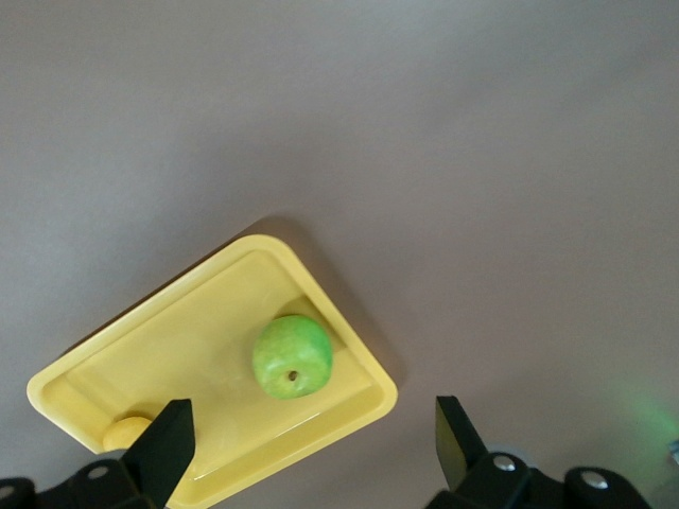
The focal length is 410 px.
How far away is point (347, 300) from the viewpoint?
1.452 ft

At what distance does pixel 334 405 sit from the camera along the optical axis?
501mm

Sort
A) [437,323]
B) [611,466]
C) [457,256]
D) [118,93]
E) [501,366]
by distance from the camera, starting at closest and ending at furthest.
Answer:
[118,93] → [457,256] → [437,323] → [501,366] → [611,466]

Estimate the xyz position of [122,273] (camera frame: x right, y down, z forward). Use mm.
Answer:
(-222, 17, 412)

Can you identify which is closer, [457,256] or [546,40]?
[546,40]

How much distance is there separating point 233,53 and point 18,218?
0.257m

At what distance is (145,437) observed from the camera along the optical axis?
0.121 m

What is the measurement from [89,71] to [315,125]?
0.191 meters

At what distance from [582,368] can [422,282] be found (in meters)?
0.249

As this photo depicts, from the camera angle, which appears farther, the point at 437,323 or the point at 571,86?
the point at 437,323

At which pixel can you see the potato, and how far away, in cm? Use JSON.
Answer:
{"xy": [128, 432], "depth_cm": 46.2}

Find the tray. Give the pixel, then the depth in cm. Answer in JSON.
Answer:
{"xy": [355, 349], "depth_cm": 43.5}

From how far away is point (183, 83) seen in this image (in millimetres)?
344

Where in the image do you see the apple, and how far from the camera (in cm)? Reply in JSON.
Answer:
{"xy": [293, 355], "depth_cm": 38.9}

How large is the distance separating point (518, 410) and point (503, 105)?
1.250 feet

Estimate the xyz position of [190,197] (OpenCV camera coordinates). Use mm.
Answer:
(-142, -55, 385)

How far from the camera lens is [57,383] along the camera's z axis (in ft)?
1.474

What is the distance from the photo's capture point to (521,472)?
10.0 cm

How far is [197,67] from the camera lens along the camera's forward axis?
1.115 ft

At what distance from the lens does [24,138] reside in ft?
1.163
